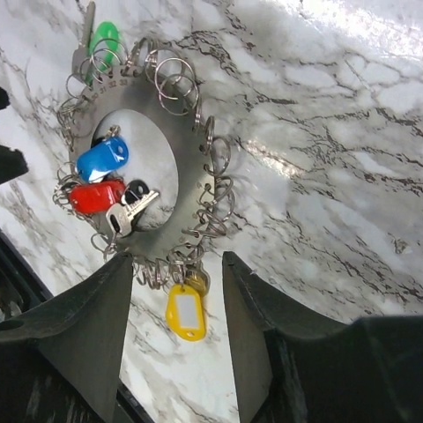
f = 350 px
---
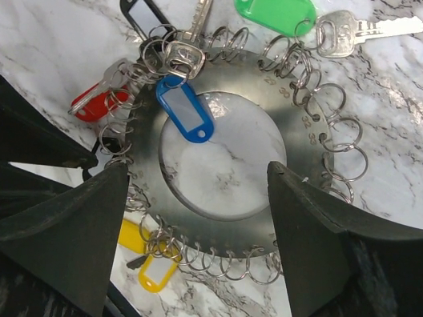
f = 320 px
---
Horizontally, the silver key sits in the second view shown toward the right.
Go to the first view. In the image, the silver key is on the left.
